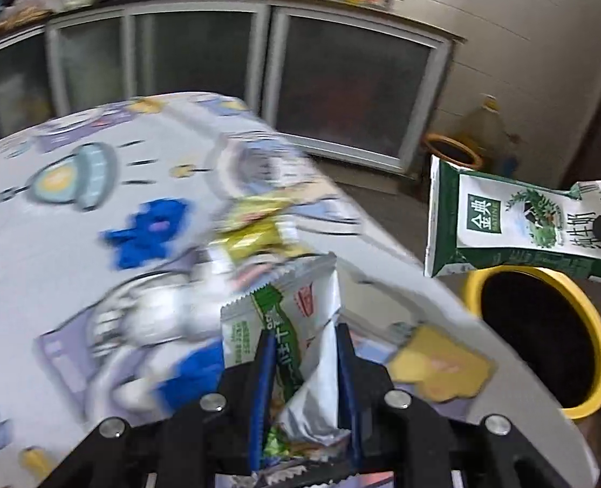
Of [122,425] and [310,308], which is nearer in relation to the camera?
[122,425]

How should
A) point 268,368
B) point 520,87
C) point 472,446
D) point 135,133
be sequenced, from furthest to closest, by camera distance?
point 520,87 → point 135,133 → point 268,368 → point 472,446

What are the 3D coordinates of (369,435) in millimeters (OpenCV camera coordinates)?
(17, 46, 69)

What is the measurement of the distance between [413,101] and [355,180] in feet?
1.409

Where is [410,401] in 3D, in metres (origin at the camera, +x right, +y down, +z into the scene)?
(0.028, 0.040, 0.075)

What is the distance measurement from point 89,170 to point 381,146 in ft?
3.784

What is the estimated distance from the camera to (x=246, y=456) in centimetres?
6.3

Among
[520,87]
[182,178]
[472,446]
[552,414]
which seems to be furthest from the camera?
[520,87]

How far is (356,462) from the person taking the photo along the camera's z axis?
0.065 meters

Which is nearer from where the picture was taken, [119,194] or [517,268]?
[119,194]

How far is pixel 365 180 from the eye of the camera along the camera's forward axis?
4.564ft

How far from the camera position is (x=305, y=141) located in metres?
1.318

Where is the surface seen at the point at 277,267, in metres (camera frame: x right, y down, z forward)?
(-0.020, 0.020, 0.284)

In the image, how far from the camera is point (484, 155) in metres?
1.503

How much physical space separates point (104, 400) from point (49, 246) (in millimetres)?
175

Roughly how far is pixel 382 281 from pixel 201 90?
1.231 m

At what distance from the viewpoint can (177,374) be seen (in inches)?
7.05

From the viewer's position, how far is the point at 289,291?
4.63 inches

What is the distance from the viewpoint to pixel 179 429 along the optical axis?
0.210 feet

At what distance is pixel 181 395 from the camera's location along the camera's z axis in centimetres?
17.1

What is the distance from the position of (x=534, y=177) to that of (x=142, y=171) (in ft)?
7.168

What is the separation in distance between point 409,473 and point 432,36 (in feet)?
4.094
